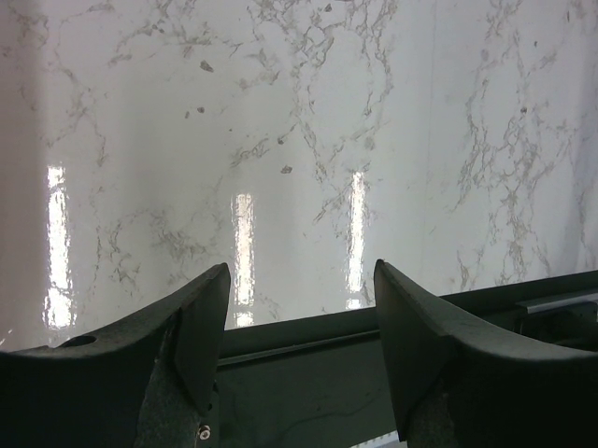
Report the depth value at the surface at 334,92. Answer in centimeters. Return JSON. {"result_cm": 33.6}
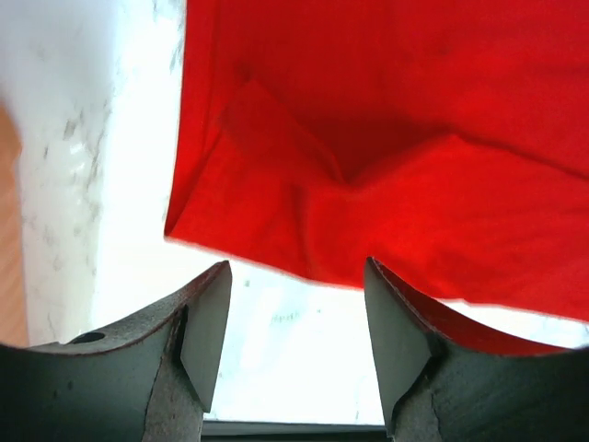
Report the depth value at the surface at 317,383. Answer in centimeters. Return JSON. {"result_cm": 36.4}
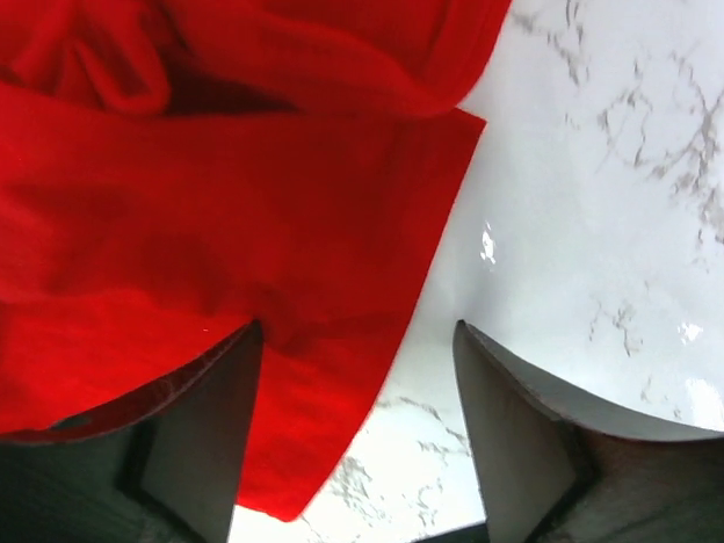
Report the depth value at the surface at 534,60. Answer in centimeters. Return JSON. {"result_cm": 12.1}
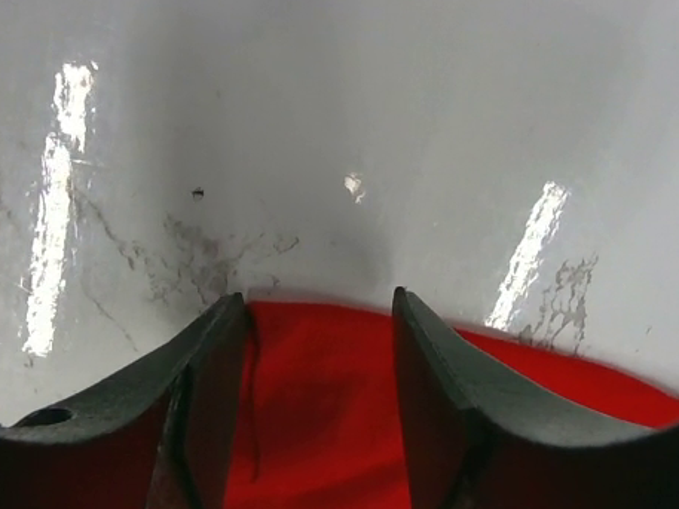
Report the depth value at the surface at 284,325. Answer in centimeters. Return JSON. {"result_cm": 15.6}
